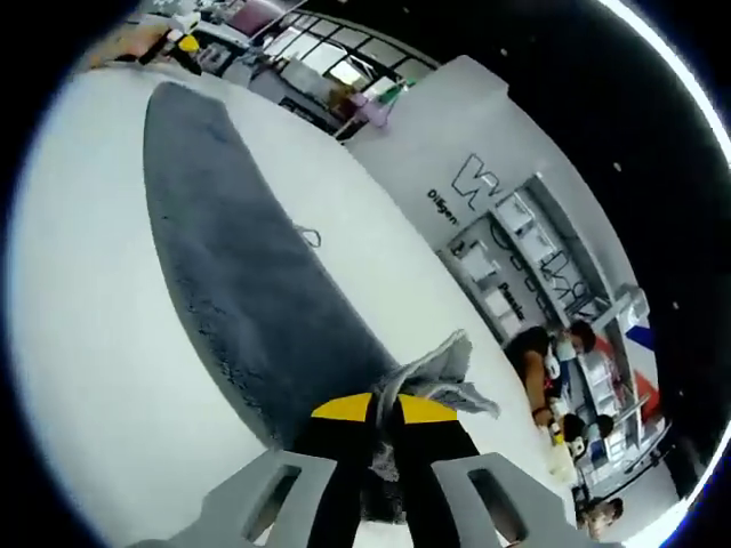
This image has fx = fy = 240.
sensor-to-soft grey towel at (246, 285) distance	0.159 metres
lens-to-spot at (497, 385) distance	0.545 metres
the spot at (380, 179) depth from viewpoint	2.634 metres
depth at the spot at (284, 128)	0.518 metres
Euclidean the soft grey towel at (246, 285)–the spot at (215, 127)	0.289 metres
